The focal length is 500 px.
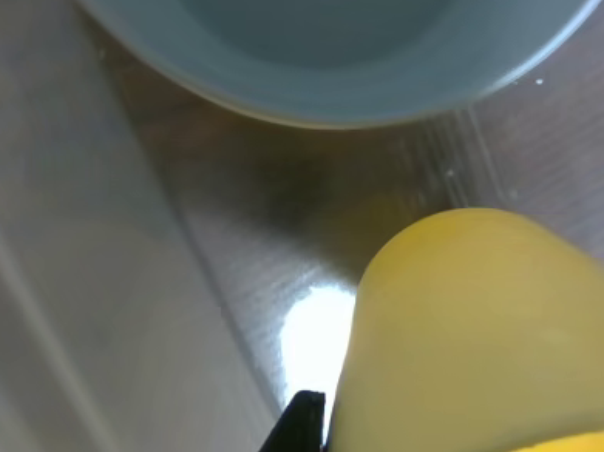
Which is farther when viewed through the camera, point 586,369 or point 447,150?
point 447,150

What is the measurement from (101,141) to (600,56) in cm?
16.1

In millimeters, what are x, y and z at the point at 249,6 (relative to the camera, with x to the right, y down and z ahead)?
(-14, -60, 139)

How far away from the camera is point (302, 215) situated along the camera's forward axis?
16.0 centimetres

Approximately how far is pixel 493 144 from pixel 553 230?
0.123 ft

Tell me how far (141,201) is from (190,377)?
2.34 inches

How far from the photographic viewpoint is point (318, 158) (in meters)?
0.16

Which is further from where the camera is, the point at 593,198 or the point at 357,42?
the point at 593,198

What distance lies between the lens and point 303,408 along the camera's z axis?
0.08 m

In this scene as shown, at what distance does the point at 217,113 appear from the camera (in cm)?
15.2

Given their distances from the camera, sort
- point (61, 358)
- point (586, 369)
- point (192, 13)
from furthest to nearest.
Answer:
point (61, 358) > point (192, 13) > point (586, 369)

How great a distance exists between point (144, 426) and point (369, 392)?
0.381ft

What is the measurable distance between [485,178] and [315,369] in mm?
86

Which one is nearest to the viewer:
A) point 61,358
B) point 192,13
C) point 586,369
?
point 586,369

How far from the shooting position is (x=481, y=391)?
0.06 m

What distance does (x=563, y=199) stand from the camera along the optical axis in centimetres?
16.8

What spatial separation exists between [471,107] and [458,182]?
24 millimetres

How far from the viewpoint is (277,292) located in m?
0.16

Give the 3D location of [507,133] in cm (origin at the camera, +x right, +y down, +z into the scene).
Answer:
(6.8, -3.0, 16.3)

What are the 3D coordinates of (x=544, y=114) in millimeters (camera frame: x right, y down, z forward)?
(80, -37, 163)

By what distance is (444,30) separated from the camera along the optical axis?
141mm

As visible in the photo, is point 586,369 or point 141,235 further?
point 141,235

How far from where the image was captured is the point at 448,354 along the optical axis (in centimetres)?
7.3
